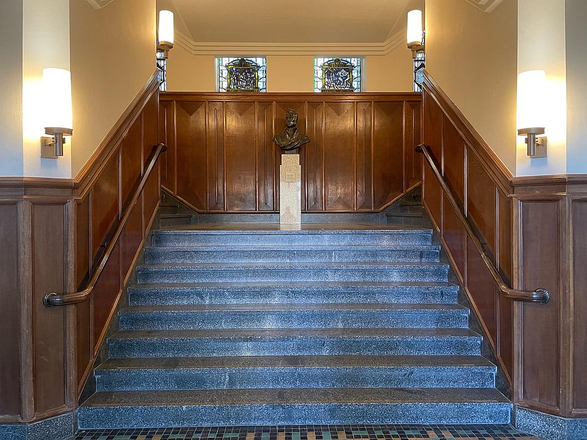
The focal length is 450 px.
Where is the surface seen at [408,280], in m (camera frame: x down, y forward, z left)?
(0.52, 3.88, -1.00)

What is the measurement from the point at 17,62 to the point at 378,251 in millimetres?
3038

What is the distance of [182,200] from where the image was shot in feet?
21.0

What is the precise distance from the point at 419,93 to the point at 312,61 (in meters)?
2.86

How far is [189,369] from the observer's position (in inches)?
116

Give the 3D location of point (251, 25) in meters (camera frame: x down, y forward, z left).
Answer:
(-3.49, 8.05, 0.75)

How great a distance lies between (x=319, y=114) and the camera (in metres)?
6.76

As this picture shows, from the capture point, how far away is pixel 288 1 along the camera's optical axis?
7184 mm

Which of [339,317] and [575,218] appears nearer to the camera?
[575,218]

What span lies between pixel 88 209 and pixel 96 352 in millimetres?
944

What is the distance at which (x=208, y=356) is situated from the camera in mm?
3164

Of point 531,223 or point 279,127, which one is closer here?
point 531,223

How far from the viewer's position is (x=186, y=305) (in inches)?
141

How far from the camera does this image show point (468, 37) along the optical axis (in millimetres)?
3578

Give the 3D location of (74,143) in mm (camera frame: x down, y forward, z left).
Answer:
(-472, 2781, 1353)

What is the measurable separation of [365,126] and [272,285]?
152 inches

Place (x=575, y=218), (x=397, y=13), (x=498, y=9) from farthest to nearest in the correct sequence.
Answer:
1. (x=397, y=13)
2. (x=498, y=9)
3. (x=575, y=218)

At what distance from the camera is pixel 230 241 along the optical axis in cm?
435

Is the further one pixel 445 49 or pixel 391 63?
pixel 391 63

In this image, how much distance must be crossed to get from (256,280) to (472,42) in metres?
2.57

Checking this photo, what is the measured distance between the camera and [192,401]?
9.01 ft

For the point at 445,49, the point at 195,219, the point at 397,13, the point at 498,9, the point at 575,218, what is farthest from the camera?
the point at 397,13

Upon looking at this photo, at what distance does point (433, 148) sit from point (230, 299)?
2.46 m
